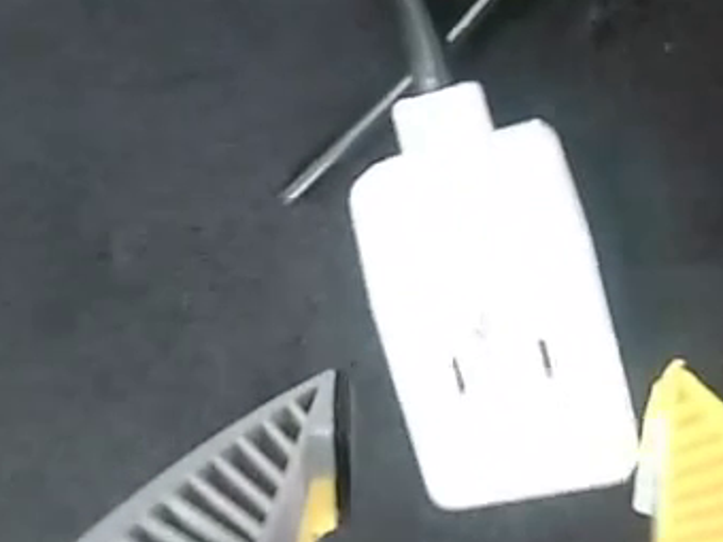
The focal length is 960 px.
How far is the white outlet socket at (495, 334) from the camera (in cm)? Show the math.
Actual size ≈ 5.3 cm
Endpoints: (434, 92), (537, 496)
Size in pixels = sqrt((537 - 434)^2 + (496 - 92)^2) = 417 px
Distance = focal length * actual size / size in pixels = 960 * 5.3 / 417 = 12.2 cm
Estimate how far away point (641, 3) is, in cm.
13.2
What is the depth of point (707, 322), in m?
0.150
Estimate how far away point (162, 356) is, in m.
0.155
